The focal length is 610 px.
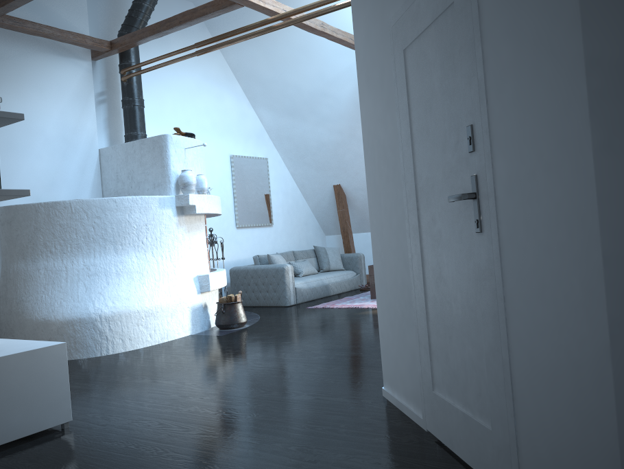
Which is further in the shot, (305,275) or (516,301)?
(305,275)

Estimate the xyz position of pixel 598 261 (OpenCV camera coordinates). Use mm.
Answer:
(750, 70, 1611)

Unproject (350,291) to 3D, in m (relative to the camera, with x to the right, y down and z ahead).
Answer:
(0.65, 0.95, 10.23)

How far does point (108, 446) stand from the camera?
126 inches

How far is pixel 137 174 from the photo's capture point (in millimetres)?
7195

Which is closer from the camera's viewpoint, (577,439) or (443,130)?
(577,439)

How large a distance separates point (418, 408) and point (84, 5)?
6670 mm

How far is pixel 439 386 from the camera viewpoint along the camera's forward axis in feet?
9.35

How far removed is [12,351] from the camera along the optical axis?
3422 mm

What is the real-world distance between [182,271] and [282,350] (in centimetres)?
196

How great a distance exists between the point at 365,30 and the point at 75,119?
16.2ft

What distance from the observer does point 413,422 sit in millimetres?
3214

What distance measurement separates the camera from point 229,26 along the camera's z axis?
31.1 feet

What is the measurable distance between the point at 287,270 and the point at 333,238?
335 centimetres

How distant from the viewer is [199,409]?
12.4 ft

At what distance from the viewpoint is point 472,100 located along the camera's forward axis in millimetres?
2243

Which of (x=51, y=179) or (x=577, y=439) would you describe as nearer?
(x=577, y=439)

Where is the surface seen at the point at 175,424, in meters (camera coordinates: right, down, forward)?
(-0.79, 1.10, 3.52)

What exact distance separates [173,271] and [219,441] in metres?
3.85

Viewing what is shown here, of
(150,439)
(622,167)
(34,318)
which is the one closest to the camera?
(622,167)

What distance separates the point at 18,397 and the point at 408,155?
2.50 m

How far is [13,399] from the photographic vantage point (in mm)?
3337

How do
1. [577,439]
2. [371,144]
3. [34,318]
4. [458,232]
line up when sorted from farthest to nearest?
1. [34,318]
2. [371,144]
3. [458,232]
4. [577,439]
